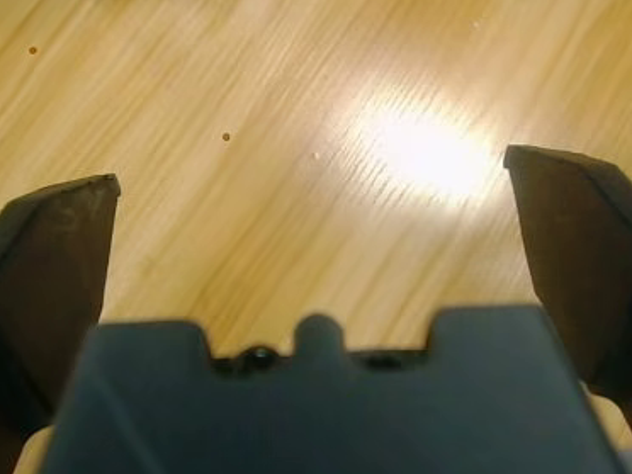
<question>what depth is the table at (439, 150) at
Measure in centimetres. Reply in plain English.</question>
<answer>From where the picture was taken, the table at (439, 150) is about 26.0 cm away.</answer>
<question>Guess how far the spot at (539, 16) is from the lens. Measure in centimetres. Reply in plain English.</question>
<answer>From the viewpoint of this photo, the spot at (539, 16) is 27.2 cm away.</answer>
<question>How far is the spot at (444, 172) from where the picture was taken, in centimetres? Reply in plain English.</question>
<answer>In this image, the depth of the spot at (444, 172) is roughly 26.0 cm.</answer>
